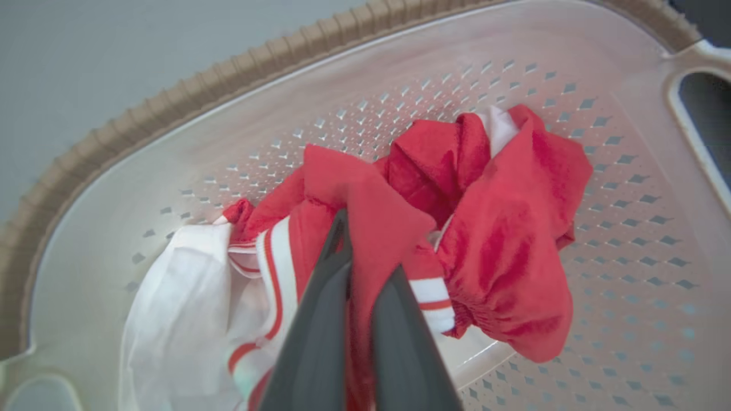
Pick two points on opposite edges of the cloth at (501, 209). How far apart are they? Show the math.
Real size ≈ 13.9 cm
Edges: (462, 115), (560, 349)
Size in pixels = √((560 − 462)² + (349 − 115)²) = 254 px
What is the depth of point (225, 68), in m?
0.09
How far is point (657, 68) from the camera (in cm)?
11.6
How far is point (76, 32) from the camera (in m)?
0.25
